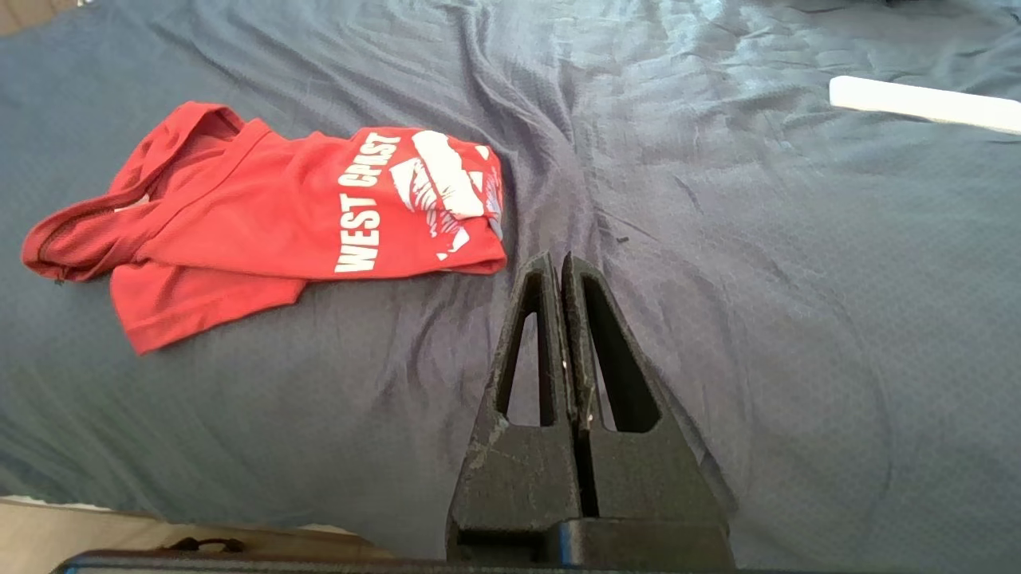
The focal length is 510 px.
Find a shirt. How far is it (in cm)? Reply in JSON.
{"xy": [263, 215], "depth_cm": 36.4}
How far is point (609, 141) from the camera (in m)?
0.464
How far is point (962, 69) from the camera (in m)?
0.549
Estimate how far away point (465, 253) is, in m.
0.336
